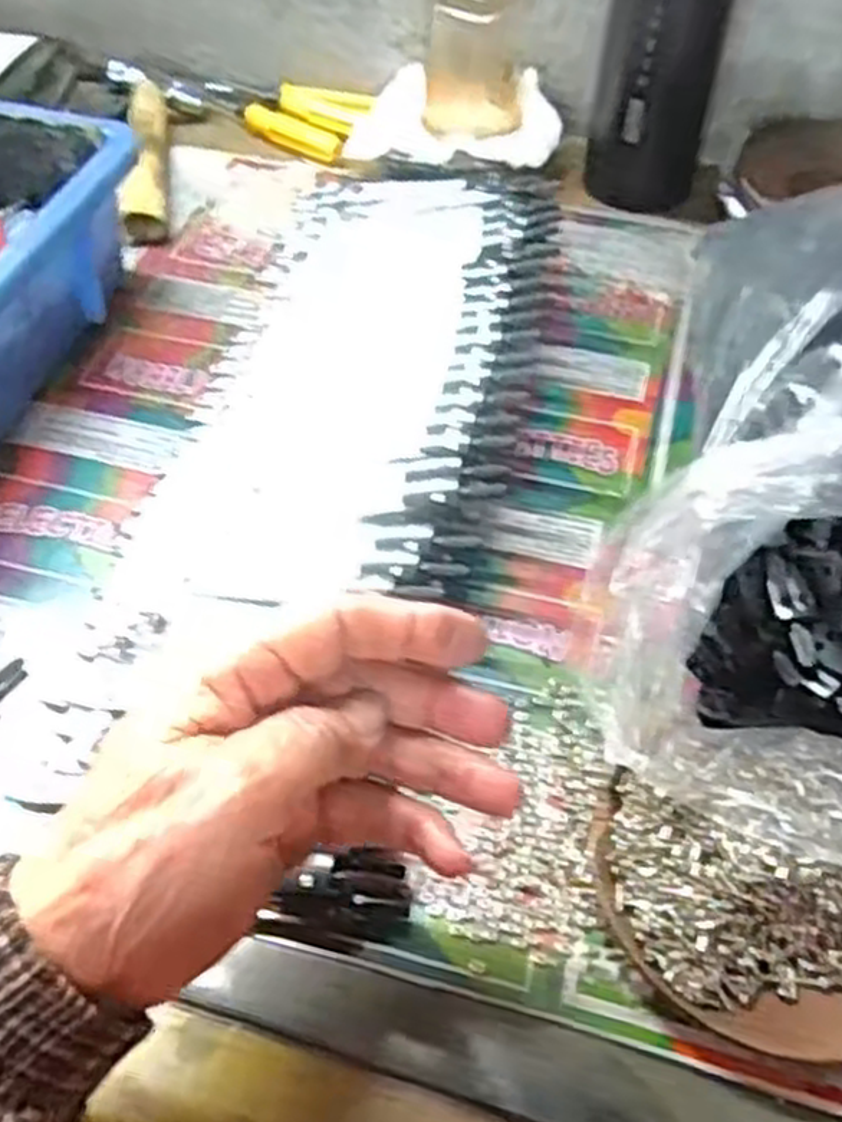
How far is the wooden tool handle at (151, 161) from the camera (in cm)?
61.1
